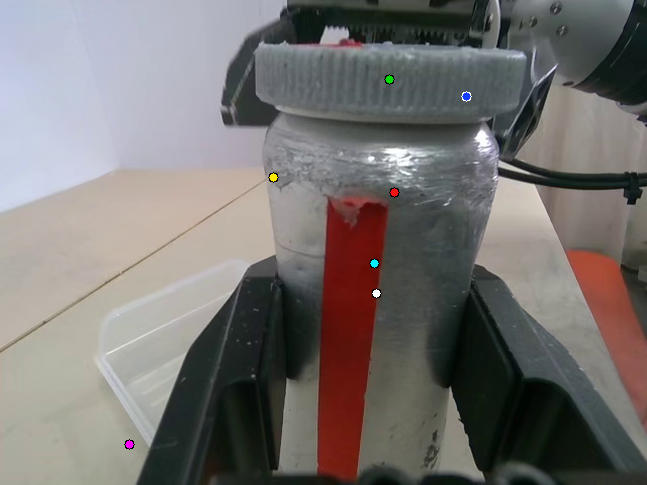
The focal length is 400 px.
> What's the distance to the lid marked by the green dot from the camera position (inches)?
2.3
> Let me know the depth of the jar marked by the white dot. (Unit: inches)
2.6
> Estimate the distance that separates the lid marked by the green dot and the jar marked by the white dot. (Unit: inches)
1.3
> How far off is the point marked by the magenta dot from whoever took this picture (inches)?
7.7
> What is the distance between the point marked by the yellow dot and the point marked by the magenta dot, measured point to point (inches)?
7.5
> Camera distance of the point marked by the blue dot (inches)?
2.3
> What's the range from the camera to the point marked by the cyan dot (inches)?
2.6
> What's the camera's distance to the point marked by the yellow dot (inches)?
2.8
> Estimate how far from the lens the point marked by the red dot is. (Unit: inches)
2.4
